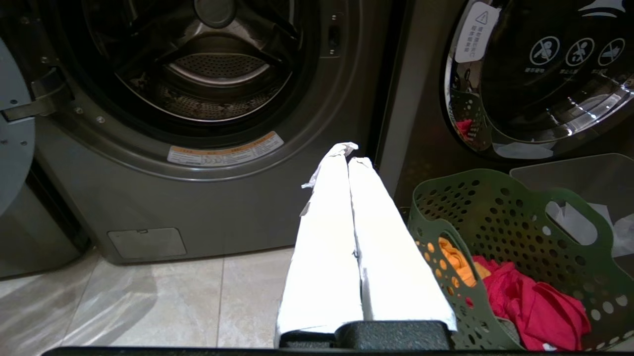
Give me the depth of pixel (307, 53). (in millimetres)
597 millimetres
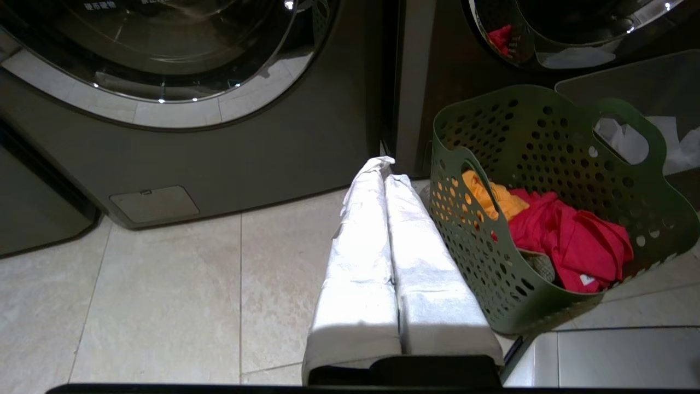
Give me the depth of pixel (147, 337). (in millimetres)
719 millimetres
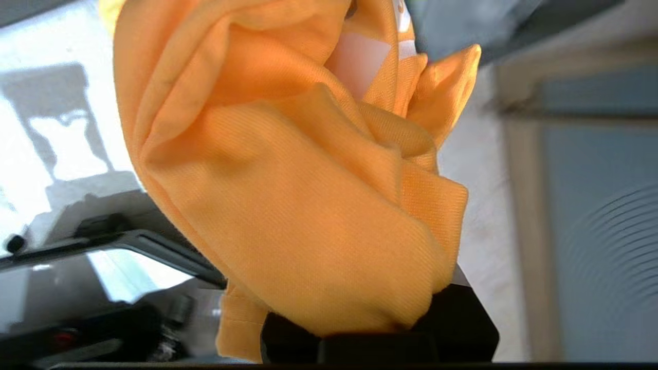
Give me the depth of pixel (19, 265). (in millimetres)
523 millimetres
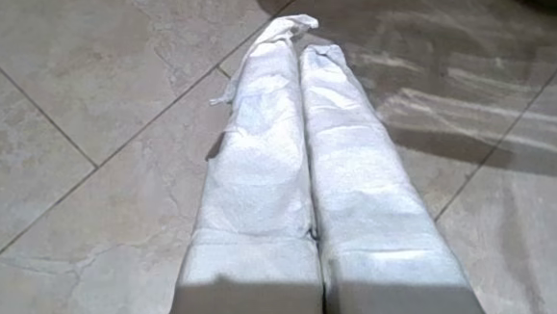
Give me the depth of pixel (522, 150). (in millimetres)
799 millimetres
